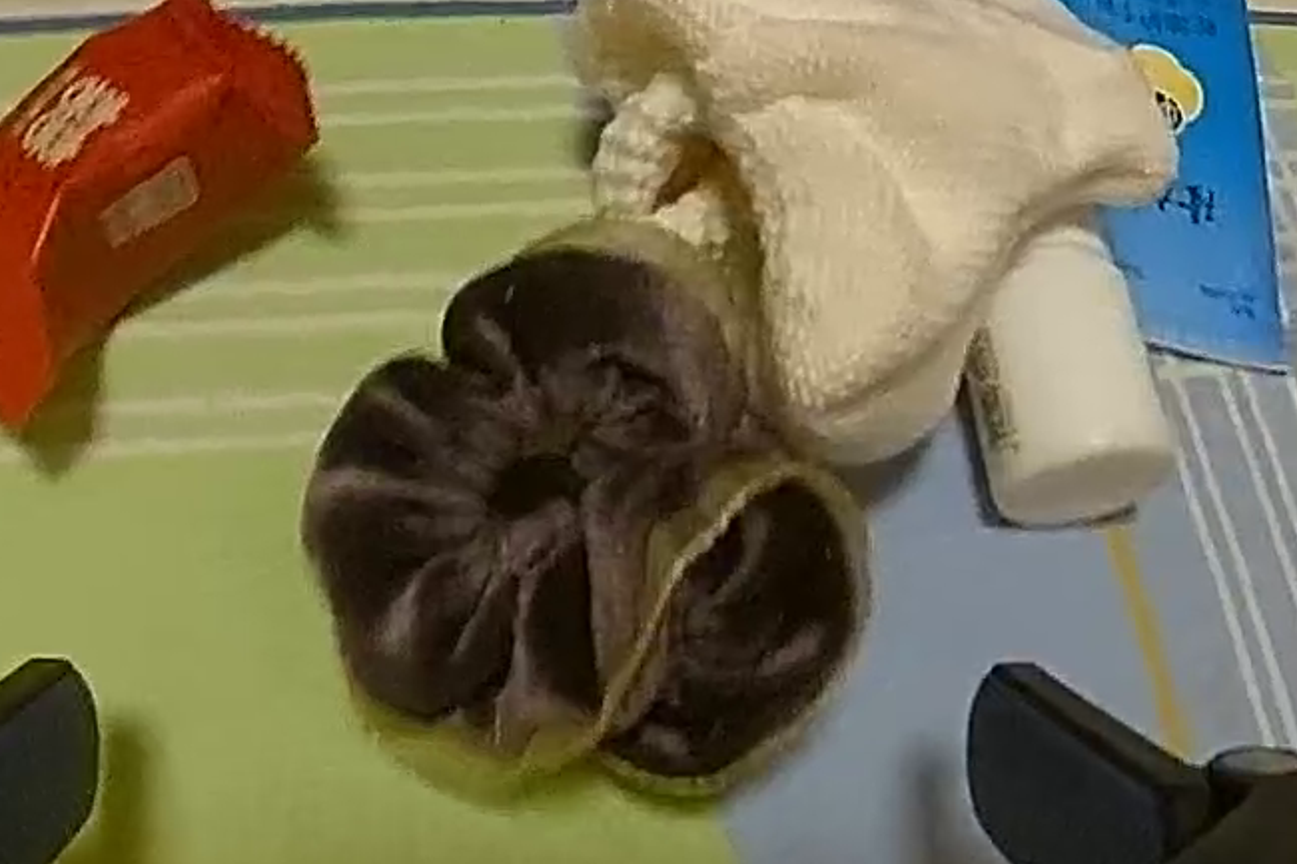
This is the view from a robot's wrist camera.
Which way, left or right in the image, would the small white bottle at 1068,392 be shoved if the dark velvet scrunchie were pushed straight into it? Right
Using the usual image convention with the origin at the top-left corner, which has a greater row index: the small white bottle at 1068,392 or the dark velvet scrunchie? The dark velvet scrunchie
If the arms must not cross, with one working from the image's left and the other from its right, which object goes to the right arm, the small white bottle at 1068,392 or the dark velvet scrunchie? The small white bottle
